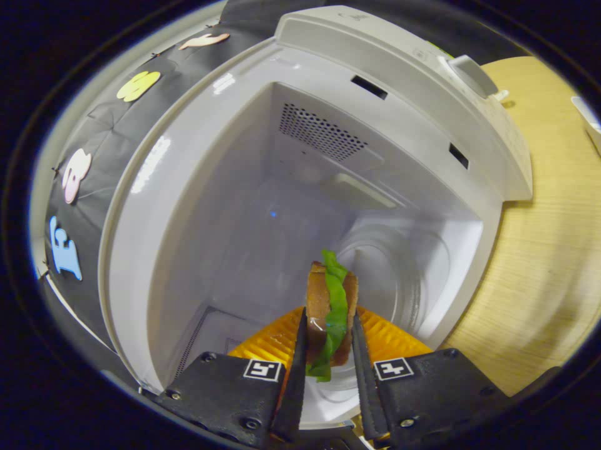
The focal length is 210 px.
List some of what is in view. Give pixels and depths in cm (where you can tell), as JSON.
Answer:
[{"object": "glass turntable", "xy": [401, 269]}, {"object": "microwave", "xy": [357, 187]}, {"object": "sandwich", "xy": [329, 315], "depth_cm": 10.4}]

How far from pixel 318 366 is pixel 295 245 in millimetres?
238

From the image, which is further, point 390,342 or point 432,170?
point 432,170

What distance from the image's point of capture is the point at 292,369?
0.06 meters

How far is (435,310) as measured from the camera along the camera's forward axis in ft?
0.37

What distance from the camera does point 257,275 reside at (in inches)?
12.57

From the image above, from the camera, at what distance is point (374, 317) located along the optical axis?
0.11m

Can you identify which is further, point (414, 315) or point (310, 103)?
point (414, 315)

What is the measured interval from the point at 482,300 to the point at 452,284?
0.05m

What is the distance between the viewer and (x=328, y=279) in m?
0.12

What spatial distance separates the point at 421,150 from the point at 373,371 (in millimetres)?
131

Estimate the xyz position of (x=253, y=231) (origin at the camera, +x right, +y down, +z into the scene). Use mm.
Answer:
(-75, 12, 312)

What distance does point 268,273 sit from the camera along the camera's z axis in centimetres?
32.1

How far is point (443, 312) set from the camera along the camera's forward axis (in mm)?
106

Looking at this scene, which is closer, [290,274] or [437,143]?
[437,143]

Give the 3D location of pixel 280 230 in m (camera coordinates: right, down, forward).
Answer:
(-0.032, 0.011, 0.316)

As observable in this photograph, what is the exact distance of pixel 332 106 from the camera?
88 mm

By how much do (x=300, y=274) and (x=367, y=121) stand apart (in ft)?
0.94
